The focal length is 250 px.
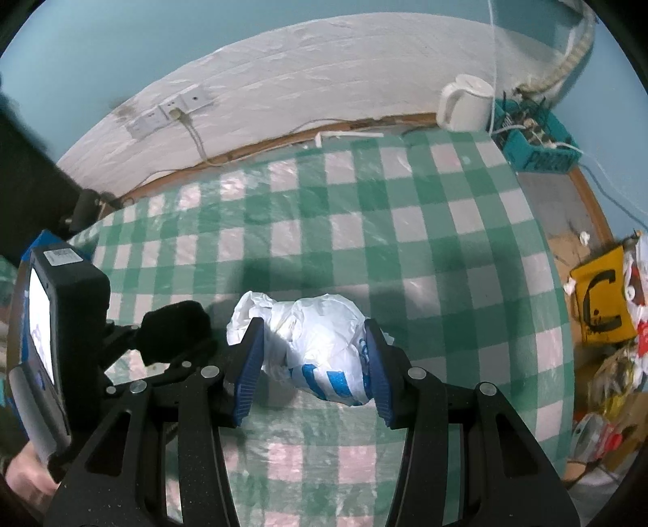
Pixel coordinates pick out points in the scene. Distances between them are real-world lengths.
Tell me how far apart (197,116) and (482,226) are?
837 mm

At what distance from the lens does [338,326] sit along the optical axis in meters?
0.109

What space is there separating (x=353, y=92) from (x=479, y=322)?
74.4 cm

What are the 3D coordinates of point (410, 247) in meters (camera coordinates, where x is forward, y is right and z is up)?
(0.215, 0.088, 0.014)

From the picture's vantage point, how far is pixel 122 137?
63.4 cm

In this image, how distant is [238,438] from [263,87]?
2.647 feet

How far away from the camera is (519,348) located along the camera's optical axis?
0.150 meters

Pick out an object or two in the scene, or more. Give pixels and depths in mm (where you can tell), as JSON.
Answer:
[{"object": "white kettle", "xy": [465, 103], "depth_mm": 481}, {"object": "yellow bag", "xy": [601, 300]}]

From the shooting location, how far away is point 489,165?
0.208 meters

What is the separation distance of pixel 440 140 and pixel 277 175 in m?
0.188

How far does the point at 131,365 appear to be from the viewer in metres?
0.220

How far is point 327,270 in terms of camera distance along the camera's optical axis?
22.6 centimetres

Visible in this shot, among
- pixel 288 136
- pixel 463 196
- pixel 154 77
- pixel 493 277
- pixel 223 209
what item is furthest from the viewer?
pixel 288 136

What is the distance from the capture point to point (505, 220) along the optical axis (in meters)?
0.188

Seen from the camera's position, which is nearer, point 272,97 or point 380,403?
point 380,403

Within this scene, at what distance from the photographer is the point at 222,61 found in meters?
0.495

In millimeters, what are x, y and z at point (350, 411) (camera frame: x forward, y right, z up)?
(176, 30, -120)

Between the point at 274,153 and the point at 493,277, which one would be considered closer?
the point at 493,277
